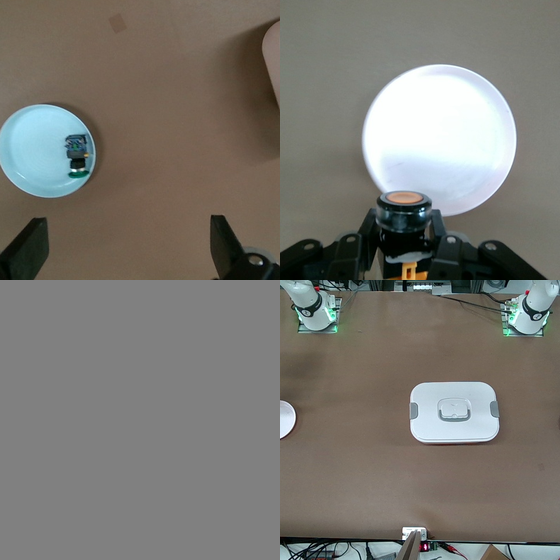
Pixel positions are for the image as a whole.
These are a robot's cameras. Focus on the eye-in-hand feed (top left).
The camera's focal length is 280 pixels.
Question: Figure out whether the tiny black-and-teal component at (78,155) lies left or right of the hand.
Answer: Left

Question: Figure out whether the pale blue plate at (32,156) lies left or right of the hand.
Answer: Left

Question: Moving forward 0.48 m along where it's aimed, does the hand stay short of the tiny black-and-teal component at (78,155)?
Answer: No

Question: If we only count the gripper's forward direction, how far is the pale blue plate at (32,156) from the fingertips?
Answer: 365 mm

